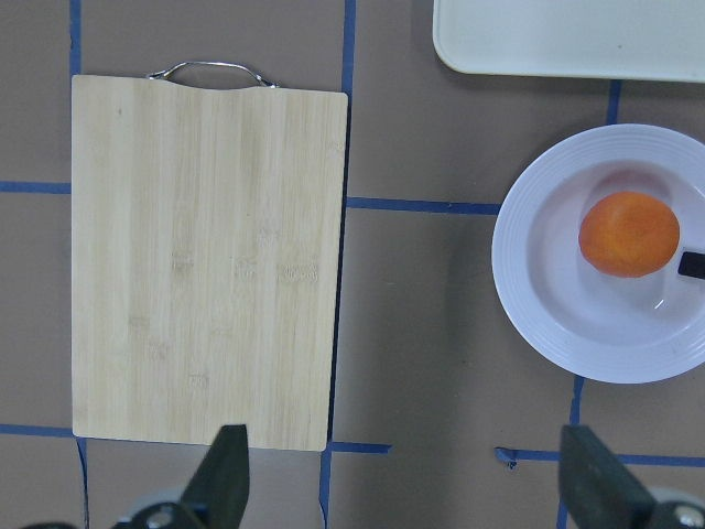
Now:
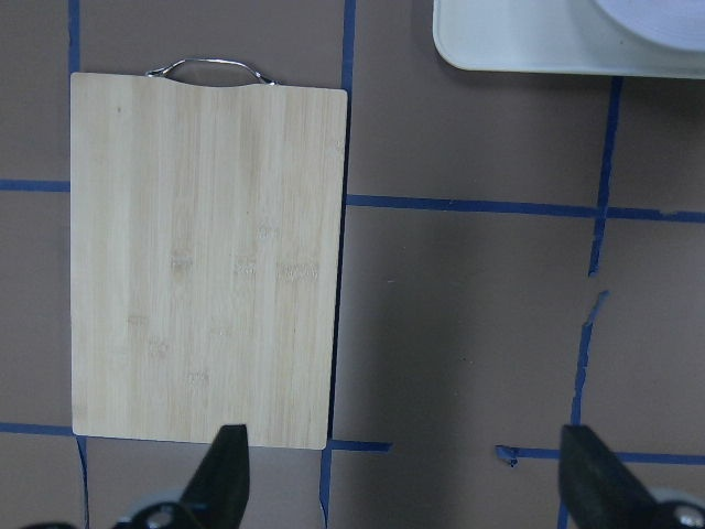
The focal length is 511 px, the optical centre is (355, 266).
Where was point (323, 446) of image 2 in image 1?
[323, 448]
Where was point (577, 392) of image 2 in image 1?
[576, 394]
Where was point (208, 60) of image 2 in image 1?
[209, 62]
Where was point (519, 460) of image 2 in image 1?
[518, 462]
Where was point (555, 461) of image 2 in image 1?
[555, 462]
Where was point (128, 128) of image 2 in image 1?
[129, 130]
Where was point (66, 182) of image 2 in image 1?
[67, 184]
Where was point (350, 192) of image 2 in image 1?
[350, 194]
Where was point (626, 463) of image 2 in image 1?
[625, 464]
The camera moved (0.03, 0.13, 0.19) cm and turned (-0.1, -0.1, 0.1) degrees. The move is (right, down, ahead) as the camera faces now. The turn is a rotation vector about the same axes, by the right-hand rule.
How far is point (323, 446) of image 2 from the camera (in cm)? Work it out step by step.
Match in image 1: (323, 448)
Lens distortion: small
With the camera's turn undone = (323, 448) rotated by (0.1, 0.1, -0.1) degrees = (324, 447)
Disparity in x = 324 − 323 = 1 px, too small to triangulate
Depth by eye ≈ 49.0 cm
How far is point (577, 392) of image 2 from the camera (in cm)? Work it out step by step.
Match in image 1: (576, 394)
Lens distortion: small
With the camera's turn undone = (576, 394) rotated by (0.1, 0.1, -0.1) degrees = (577, 393)
Disparity in y = 393 − 392 = 1 px, too small to triangulate
Depth by eye ≈ 48.9 cm
